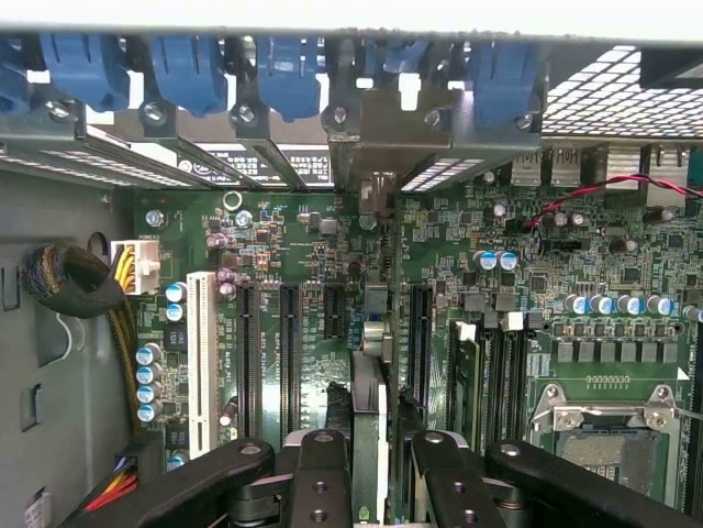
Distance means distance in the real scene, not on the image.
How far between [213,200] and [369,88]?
128 mm

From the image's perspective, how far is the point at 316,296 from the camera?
0.21 m

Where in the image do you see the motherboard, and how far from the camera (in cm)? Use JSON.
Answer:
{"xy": [461, 237], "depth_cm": 20.6}

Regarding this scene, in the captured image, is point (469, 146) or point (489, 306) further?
point (489, 306)

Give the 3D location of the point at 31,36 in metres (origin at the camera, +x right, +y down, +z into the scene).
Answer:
(-0.061, -0.044, 0.082)

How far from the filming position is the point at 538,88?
9.3cm

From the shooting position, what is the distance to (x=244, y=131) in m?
0.10

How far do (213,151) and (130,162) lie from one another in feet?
0.10

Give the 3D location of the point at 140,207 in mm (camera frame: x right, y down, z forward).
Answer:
(-99, -29, 201)

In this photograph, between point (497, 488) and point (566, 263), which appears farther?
point (566, 263)

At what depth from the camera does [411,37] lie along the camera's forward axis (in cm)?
5.5

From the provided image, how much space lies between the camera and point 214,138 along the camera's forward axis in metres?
0.10

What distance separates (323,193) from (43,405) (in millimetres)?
139

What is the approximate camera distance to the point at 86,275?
160 mm

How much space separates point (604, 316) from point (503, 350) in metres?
0.05

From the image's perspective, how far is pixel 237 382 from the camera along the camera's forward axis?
206mm

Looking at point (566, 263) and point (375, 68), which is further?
point (566, 263)

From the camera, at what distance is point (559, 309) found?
0.21 meters

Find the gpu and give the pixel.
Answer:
(368, 373)
